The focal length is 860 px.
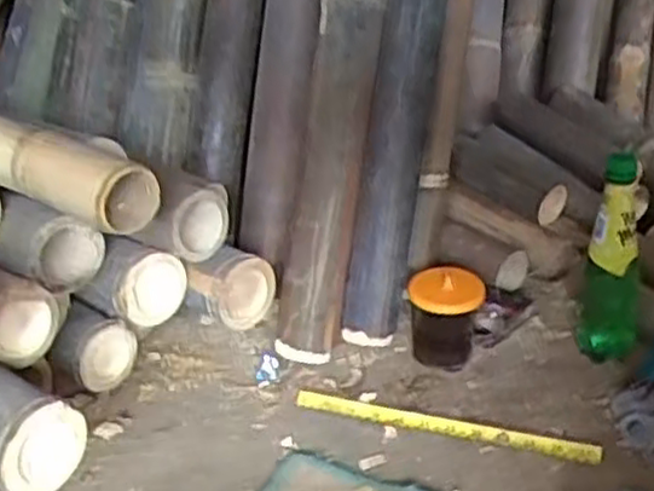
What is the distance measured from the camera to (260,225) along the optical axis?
0.95 m

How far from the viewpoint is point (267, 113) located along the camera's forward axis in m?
0.98

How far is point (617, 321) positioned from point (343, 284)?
0.972 ft

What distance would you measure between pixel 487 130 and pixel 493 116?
0.197 ft

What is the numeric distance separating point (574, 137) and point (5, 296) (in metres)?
0.77

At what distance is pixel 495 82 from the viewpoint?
130.8 centimetres

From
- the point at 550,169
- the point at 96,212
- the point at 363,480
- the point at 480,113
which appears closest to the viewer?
the point at 96,212

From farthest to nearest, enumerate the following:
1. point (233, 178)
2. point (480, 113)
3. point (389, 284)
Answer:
point (480, 113)
point (233, 178)
point (389, 284)

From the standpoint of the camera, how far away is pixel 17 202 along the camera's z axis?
2.480 feet

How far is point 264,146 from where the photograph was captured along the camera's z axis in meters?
0.98

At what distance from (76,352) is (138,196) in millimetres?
251

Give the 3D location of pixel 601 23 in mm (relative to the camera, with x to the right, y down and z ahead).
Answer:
(387, -313, 1211)

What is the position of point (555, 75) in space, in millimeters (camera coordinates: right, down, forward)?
(324, -241, 1219)

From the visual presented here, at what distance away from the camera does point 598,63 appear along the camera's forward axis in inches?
47.45

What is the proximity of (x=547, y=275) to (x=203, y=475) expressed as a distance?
0.48 metres

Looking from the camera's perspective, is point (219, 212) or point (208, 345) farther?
point (208, 345)

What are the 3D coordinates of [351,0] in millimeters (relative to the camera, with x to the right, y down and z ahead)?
(24, -244, 859)

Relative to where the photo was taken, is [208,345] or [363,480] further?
[208,345]

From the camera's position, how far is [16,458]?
2.030 feet

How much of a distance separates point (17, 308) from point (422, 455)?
382 mm

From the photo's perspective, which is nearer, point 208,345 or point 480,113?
point 208,345

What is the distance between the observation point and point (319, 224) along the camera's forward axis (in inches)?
33.75

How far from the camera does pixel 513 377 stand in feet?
2.94
